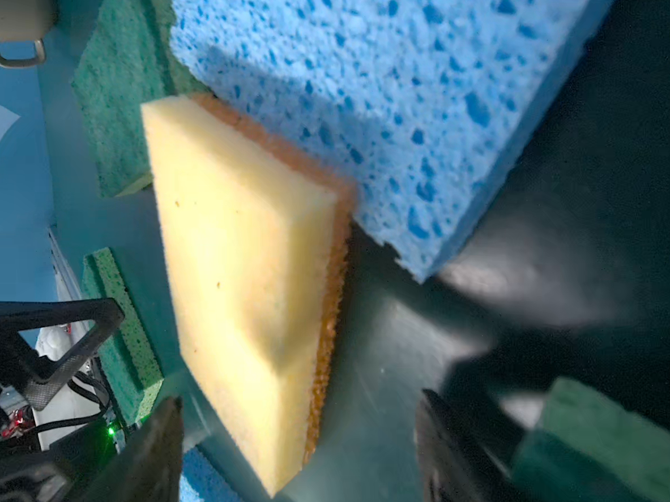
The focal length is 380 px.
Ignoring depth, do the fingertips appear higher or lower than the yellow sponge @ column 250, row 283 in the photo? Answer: Lower.
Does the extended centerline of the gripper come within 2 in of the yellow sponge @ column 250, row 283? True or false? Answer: True.
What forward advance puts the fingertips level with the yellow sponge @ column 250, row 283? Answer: Approximately 1.5 cm.
